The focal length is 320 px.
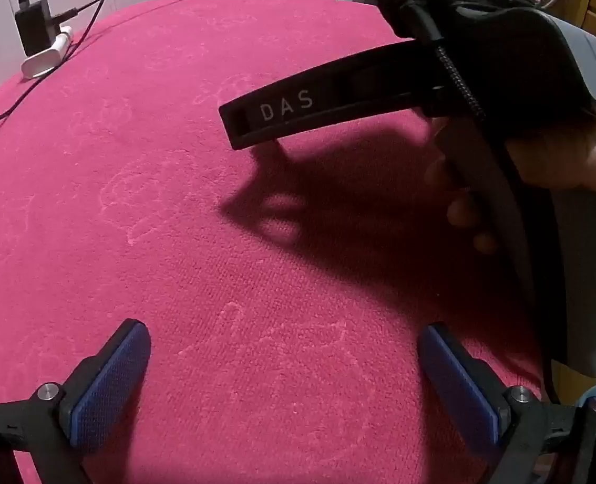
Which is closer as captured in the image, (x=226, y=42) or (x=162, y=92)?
(x=162, y=92)

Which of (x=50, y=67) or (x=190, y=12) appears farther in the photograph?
(x=190, y=12)

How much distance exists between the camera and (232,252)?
0.432 feet

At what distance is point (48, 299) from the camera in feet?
0.368

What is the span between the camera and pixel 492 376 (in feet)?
0.245

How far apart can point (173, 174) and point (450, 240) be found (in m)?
0.141

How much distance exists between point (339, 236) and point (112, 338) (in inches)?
3.86

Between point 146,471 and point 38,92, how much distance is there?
1.185 ft

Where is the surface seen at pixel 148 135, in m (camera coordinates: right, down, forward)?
(-0.092, -0.066, 0.178)

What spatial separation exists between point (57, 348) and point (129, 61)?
278 mm

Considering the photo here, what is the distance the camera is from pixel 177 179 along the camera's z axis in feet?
0.509

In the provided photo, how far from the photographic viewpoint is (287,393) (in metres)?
0.100

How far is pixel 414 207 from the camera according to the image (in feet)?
0.492

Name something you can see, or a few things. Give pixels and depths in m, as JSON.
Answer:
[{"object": "pink towel-covered table", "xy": [163, 220], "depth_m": 0.140}]

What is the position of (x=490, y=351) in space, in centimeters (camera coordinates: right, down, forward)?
(7.8, 4.4, 10.8)

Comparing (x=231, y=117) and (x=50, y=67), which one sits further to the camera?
(x=50, y=67)

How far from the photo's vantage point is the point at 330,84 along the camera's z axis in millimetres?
82

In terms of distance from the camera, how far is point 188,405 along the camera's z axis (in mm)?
95
